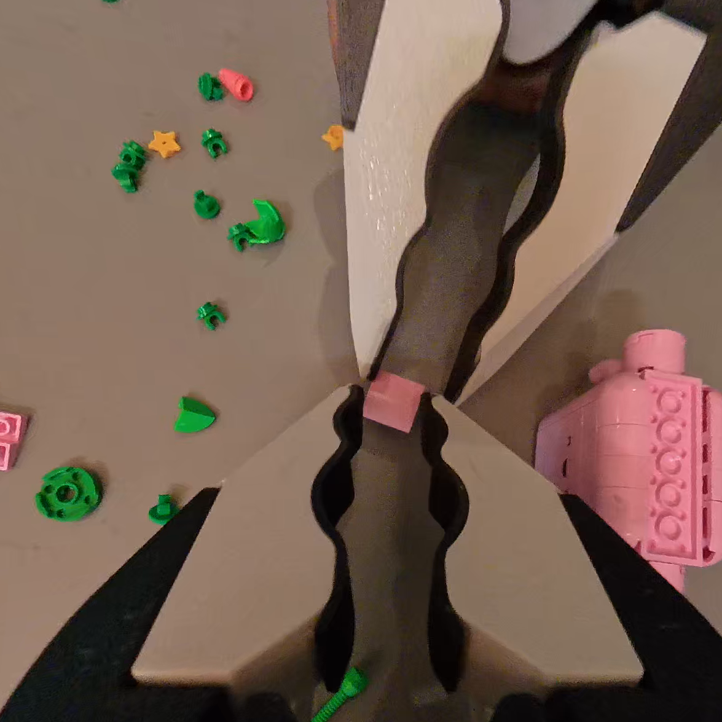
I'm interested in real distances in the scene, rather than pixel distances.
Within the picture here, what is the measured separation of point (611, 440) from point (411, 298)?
86mm

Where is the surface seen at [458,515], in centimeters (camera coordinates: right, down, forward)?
(2.0, 3.2, 9.4)

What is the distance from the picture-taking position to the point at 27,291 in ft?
0.564

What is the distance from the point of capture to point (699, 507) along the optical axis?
11.0 cm

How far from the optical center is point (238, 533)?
0.273 feet

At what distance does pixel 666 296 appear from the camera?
186 mm

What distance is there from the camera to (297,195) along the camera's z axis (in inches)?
7.50

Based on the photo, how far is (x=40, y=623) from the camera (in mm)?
136

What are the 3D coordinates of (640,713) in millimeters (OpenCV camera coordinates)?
(34, 43, 51)

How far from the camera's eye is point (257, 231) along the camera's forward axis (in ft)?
0.597

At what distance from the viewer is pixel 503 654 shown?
0.194 ft

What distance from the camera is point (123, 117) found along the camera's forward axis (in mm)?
197

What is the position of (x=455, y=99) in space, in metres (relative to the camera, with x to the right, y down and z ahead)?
(0.022, -0.057, 0.121)
